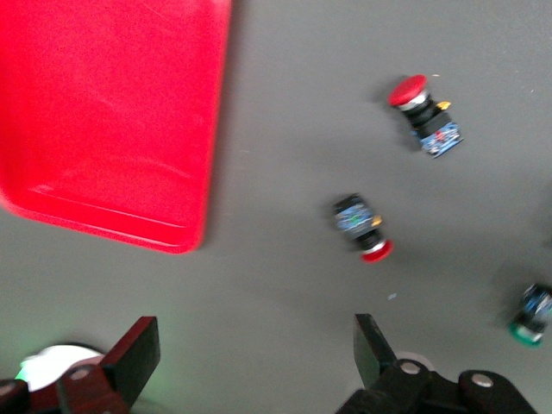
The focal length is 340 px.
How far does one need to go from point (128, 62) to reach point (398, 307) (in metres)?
0.447

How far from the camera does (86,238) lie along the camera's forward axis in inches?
18.19

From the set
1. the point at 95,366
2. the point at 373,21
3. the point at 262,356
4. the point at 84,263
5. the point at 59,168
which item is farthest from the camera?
the point at 262,356

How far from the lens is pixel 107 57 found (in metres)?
0.350

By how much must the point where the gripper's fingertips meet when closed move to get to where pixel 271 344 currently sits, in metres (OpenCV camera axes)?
(-0.001, 0.145, 0.352)

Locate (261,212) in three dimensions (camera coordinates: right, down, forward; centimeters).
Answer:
(-2.1, 0.2, 41.5)

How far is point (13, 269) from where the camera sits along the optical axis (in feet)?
1.654

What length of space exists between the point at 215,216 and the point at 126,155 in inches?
5.03

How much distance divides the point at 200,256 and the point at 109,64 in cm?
25.2

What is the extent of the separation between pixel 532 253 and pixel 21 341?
0.797 meters

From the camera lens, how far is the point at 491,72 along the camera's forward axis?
0.321 meters

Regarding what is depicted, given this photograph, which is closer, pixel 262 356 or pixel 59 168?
pixel 59 168

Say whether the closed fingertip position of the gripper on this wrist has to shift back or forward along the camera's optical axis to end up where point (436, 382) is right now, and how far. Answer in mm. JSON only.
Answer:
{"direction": "back", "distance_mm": 61}

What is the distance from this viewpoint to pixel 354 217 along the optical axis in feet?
1.221

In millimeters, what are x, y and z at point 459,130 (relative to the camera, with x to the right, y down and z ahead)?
(189, -84, 347)

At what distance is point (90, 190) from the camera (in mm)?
426

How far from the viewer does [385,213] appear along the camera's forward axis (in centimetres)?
39.8

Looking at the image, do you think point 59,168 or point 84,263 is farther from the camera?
point 84,263

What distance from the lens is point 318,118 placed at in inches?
14.07

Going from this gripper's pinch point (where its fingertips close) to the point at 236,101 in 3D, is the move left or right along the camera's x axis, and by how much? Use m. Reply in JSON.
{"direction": "left", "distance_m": 0.035}

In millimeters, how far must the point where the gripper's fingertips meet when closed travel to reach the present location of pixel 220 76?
255

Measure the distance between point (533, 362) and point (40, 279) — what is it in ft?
2.425

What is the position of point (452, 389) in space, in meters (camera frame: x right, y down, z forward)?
(0.053, 0.055, 0.101)

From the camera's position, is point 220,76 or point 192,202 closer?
point 220,76

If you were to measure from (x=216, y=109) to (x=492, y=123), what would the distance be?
0.931 feet

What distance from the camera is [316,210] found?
406mm

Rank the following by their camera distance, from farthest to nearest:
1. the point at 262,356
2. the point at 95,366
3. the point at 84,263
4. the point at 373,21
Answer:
the point at 262,356 → the point at 84,263 → the point at 373,21 → the point at 95,366
